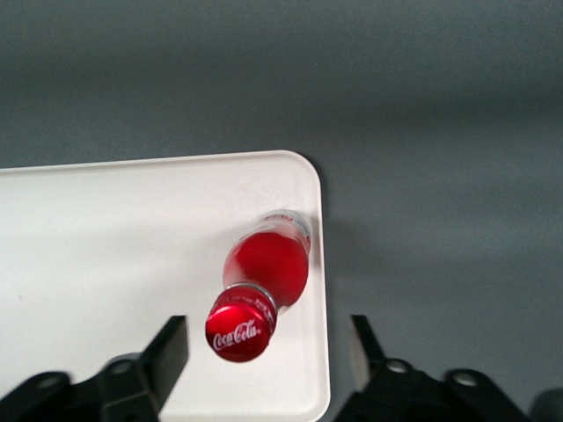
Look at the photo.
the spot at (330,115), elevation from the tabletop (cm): 0
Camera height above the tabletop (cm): 31
